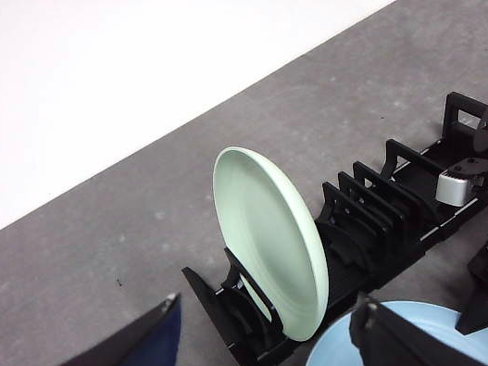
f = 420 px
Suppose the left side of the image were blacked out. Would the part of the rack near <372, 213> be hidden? No
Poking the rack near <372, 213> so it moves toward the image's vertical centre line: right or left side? Right
